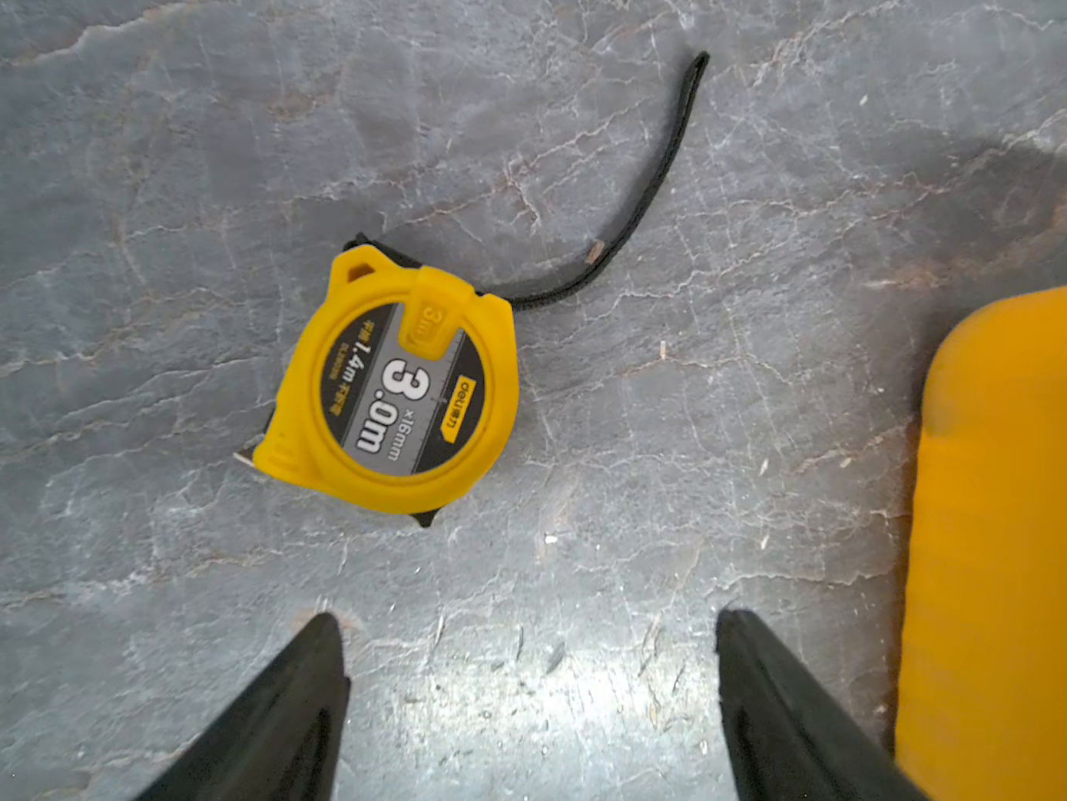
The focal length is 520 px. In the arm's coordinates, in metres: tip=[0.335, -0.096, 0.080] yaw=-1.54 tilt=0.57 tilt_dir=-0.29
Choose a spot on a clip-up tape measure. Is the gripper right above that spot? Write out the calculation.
Clip-up tape measure: at (397, 396)
Going straight down, the gripper lands at: (482, 542)
Error right in the image ≈ -0.026 m
Error up in the image ≈ 0.043 m
Image right, in the arm's axes = (cos(yaw), sin(yaw)) = (cos(-1.54), sin(-1.54)) = (0.031, -1.000)
Image up, in the arm's axes = (-sin(yaw), cos(yaw)) = (1.000, 0.031)
Move = error right · image right + error up · image up = -0.026 · (0.031, -1.000) + 0.043 · (1.000, 0.031) = (0.042, 0.027) m
Target = tip + move = (0.335, -0.096) + (0.042, 0.027) = (0.377, -0.069) m
Length of the move = √(0.042² + 0.027²) = 0.050 m
Lined up (within 0.02 m)? 0.050 ≥ 0.02, so no
